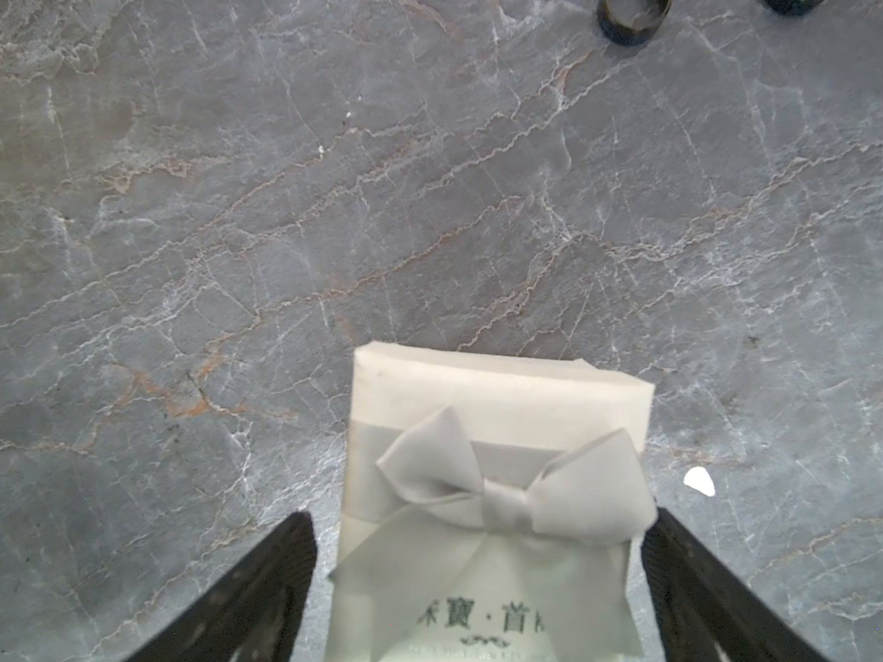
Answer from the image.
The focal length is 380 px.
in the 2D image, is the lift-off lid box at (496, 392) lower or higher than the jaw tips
higher
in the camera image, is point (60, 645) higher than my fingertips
no
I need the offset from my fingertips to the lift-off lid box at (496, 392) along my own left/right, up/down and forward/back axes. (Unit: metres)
0.006 right, 0.036 up, 0.008 forward
